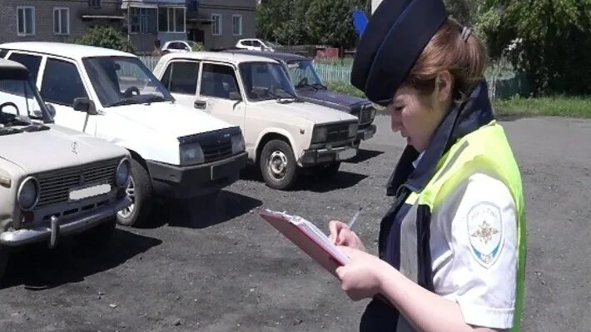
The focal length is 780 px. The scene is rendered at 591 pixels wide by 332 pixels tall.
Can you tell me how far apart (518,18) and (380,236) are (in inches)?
1104

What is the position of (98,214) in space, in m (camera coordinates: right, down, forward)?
(-1.78, 0.44, 6.99)

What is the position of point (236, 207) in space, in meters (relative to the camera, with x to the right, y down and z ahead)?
(-0.76, 0.54, 10.10)

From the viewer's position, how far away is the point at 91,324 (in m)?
5.79

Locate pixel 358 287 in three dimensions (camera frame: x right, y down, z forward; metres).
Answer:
(0.15, 0.29, 1.84)

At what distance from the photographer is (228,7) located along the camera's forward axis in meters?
59.4

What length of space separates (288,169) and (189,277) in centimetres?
446

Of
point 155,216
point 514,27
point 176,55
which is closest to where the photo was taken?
point 155,216

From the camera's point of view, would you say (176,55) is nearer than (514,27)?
Yes

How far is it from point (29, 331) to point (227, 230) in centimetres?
345

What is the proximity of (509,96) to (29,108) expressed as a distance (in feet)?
78.7

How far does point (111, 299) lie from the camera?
6.38 meters

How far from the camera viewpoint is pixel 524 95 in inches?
1186

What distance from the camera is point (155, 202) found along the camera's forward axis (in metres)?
9.97

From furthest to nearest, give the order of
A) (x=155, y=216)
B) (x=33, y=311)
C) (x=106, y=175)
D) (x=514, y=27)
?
(x=514, y=27), (x=155, y=216), (x=106, y=175), (x=33, y=311)

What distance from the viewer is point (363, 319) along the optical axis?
210 cm

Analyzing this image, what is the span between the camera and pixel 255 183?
38.8ft

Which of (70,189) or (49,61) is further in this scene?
(49,61)

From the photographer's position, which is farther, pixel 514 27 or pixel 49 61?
pixel 514 27

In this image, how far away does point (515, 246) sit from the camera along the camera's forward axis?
180 centimetres

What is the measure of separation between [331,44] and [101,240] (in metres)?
61.5

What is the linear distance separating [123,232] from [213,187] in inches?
48.0

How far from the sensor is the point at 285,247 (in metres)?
8.19
